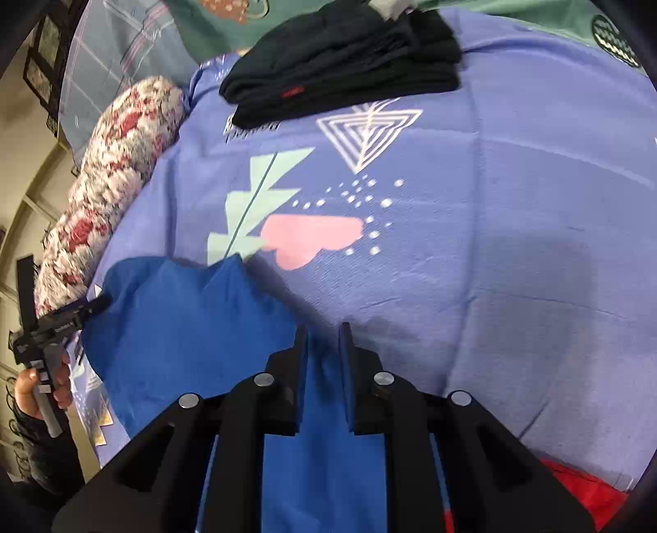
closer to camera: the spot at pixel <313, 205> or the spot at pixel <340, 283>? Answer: The spot at pixel <340, 283>.
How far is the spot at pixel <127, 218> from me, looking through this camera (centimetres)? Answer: 41.0 cm.
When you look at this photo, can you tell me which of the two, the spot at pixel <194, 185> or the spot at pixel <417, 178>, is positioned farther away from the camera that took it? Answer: The spot at pixel <194, 185>.
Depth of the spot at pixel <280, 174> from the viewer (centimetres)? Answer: 23.4 cm.
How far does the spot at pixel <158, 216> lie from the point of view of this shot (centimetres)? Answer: 32.8 cm.
